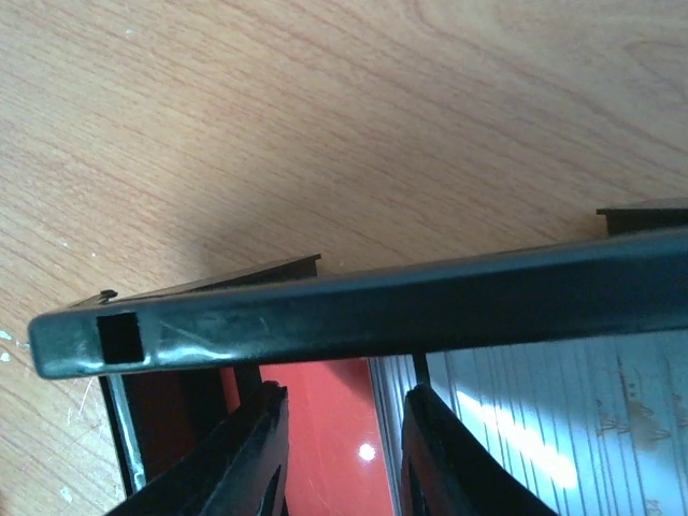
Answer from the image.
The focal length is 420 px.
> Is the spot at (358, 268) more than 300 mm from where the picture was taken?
No
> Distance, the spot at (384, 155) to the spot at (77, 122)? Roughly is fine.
That's roughly 111 mm.
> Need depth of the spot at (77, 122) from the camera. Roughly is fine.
Estimated at 148 mm.
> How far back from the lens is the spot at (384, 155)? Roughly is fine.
The spot at (384, 155) sits about 124 mm away.
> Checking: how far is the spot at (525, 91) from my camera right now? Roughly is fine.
The spot at (525, 91) sits about 113 mm away.
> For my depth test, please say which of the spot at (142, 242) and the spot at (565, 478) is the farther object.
The more distant is the spot at (142, 242).
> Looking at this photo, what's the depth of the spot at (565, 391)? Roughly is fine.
105 mm from the camera.
